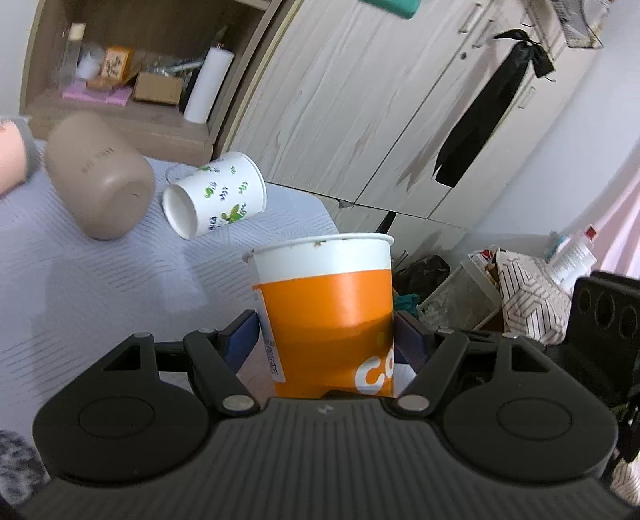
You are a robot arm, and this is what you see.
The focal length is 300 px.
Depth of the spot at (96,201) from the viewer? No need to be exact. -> 16cm
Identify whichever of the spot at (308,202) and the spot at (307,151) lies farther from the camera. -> the spot at (307,151)
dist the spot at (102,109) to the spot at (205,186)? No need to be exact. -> 50cm
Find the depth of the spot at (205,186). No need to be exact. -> 23cm
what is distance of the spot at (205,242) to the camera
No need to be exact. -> 26cm
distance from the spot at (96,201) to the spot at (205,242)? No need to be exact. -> 11cm
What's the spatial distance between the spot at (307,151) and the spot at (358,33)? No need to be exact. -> 28cm
